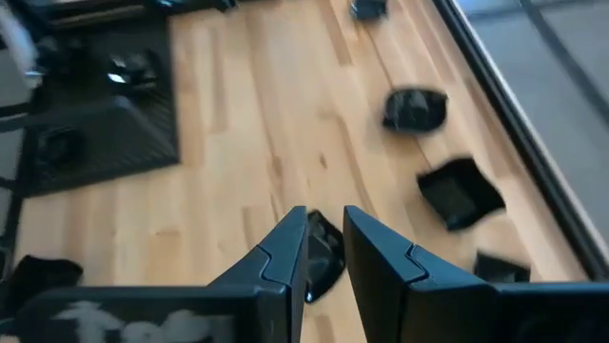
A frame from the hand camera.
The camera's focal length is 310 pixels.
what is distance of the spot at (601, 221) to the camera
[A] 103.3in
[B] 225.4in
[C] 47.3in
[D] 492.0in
C

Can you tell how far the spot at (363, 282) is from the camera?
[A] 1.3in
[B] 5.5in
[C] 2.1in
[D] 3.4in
D

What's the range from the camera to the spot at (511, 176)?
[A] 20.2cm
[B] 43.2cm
B

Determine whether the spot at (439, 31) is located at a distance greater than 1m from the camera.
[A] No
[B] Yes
A

